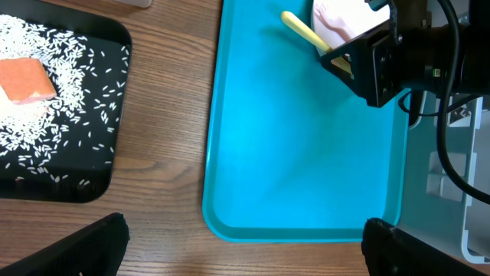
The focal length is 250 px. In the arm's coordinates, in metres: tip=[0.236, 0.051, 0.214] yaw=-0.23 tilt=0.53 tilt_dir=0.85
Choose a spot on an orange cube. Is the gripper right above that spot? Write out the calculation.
Orange cube: pixel (27, 80)
Spot straight below the gripper: (196, 167)
Offset right in the image: about -0.167 m
Offset up in the image: about 0.090 m
Image right, in the arm's axes = (cos(yaw), sin(yaw)) = (cos(-0.23), sin(-0.23)) = (0.974, -0.228)
Image up, in the arm's axes = (-sin(yaw), cos(yaw)) = (0.228, 0.974)
Move = offset right * image right + offset up * image up = -0.167 * (0.974, -0.228) + 0.090 * (0.228, 0.974) = (-0.142, 0.126) m
Goal = tip + move = (0.236, 0.051) + (-0.142, 0.126) = (0.094, 0.177) m
Length of the move = sqrt((-0.142)^2 + 0.126^2) = 0.190 m
Lined up (within 0.02 m)? 0.190 >= 0.02, so no
